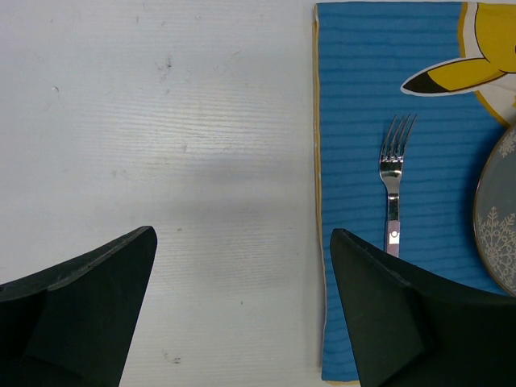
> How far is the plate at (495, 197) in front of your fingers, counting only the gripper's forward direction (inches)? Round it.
4 inches.
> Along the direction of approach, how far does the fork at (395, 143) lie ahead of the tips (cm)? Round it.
Approx. 15 centimetres.
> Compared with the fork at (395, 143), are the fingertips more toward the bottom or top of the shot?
The fingertips are closer to the bottom edge than the fork at (395, 143).
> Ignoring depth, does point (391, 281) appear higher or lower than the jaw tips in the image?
Point (391, 281) is lower in the image.
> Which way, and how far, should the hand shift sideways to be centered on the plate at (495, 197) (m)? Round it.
Probably 0.24 metres to the right.
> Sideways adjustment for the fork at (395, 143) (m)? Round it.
My estimate is 0.14 metres to the right.
